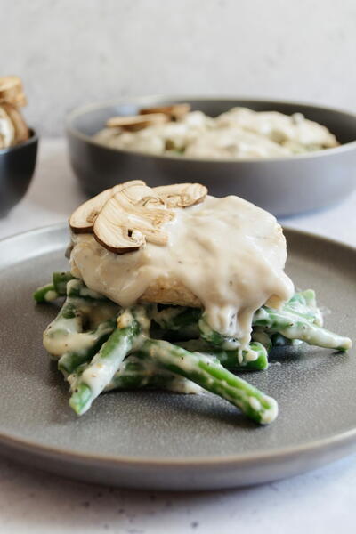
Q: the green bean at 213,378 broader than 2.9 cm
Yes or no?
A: No
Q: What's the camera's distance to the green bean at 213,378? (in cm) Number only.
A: 50.6
